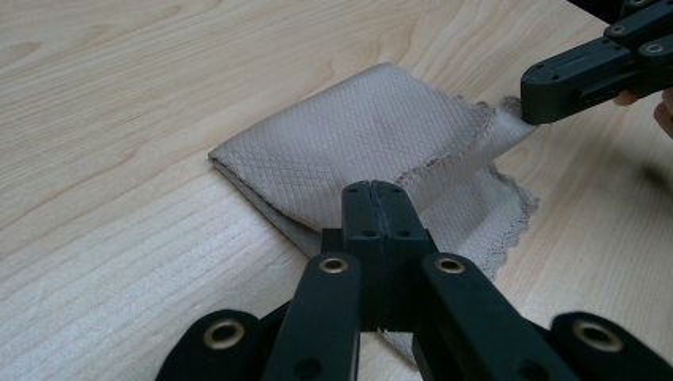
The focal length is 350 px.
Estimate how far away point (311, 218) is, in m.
0.144
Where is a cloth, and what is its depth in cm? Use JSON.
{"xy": [380, 129], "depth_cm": 18.6}
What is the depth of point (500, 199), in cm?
19.4
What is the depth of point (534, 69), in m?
0.153
